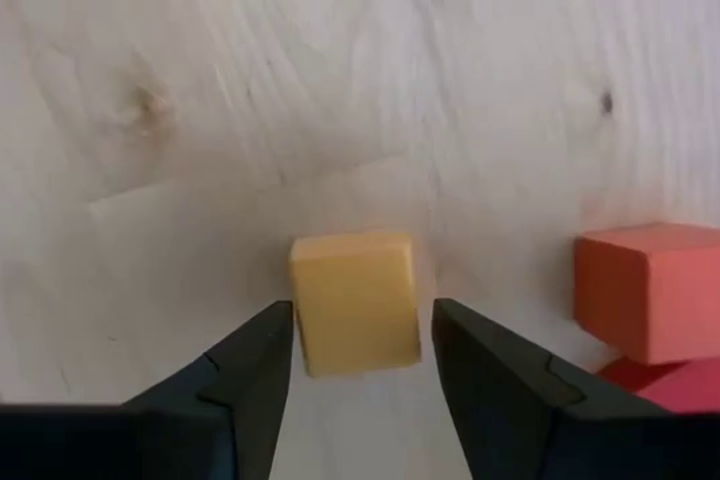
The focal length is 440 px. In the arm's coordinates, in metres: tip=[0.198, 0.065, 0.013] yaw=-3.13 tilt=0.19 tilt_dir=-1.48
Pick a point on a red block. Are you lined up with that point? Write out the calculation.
Red block: pixel (702, 386)
Spot straight below the gripper: (365, 315)
Offset right in the picture ~ 0.100 m
Offset up in the picture ~ -0.025 m
Picture right, in the arm's axes = (cos(yaw), sin(yaw)) = (cos(-3.13), sin(-3.13)) = (-1.000, -0.012)
Picture up, in the arm's axes = (-sin(yaw), cos(yaw)) = (0.012, -1.000)
Move = offset right * picture right + offset up * picture up = 0.100 * (-1.000, -0.012) + (-0.025) * (0.012, -1.000) = (-0.100, 0.024) m
New position = tip + move = (0.198, 0.065) + (-0.100, 0.024) = (0.098, 0.089) m
Distance to move = sqrt((-0.100)**2 + 0.024**2) = 0.103 m
Lined up (within 0.02 m)? 0.103 >= 0.02, so no
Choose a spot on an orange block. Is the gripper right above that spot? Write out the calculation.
Orange block: pixel (660, 272)
Spot straight below the gripper: (365, 315)
Offset right in the picture ~ 0.070 m
Offset up in the picture ~ 0.012 m
Picture right, in the arm's axes = (cos(yaw), sin(yaw)) = (cos(-3.13), sin(-3.13)) = (-1.000, -0.012)
Picture up, in the arm's axes = (-sin(yaw), cos(yaw)) = (0.012, -1.000)
Move = offset right * picture right + offset up * picture up = 0.070 * (-1.000, -0.012) + 0.012 * (0.012, -1.000) = (-0.070, -0.013) m
New position = tip + move = (0.198, 0.065) + (-0.070, -0.013) = (0.128, 0.052) m
Distance to move = sqrt((-0.070)**2 + (-0.013)**2) = 0.071 m
Lined up (within 0.02 m)? 0.071 >= 0.02, so no
